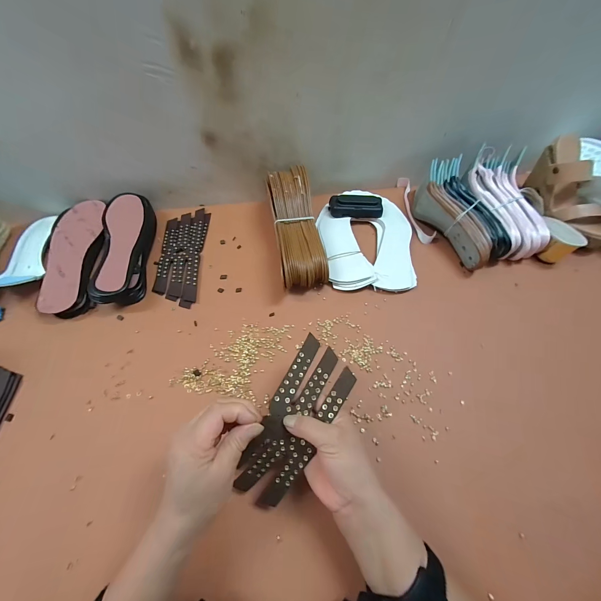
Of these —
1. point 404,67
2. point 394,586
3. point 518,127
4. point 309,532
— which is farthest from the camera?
point 518,127

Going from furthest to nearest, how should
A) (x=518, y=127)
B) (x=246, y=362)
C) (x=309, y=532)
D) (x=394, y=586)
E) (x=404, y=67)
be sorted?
1. (x=518, y=127)
2. (x=404, y=67)
3. (x=246, y=362)
4. (x=309, y=532)
5. (x=394, y=586)

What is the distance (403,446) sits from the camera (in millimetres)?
343

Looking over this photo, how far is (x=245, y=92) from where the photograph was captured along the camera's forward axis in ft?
1.387

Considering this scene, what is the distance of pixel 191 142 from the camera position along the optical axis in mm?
473

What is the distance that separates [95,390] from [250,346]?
21.6 cm

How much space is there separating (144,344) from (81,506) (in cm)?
19.5

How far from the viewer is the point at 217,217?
542 mm

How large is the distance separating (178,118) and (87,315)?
0.357m

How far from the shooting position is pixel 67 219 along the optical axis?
48.6cm

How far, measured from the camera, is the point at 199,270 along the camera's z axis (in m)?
0.470

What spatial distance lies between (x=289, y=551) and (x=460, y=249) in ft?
1.735

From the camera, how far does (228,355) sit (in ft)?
1.306

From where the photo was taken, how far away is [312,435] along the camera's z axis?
255 millimetres

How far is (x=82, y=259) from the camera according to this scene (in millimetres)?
447

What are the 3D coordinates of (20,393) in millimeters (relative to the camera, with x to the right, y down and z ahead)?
(-379, 125, 358)

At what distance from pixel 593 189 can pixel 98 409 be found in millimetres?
952

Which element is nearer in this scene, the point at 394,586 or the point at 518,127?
the point at 394,586

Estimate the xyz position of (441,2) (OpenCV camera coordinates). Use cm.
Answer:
(20.4, -43.1, 38.2)

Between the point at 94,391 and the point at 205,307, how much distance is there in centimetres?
18.5

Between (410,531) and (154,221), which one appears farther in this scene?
(154,221)

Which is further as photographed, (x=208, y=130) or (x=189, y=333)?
(x=208, y=130)

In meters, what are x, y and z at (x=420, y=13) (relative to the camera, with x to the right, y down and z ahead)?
(0.177, -0.421, 0.388)
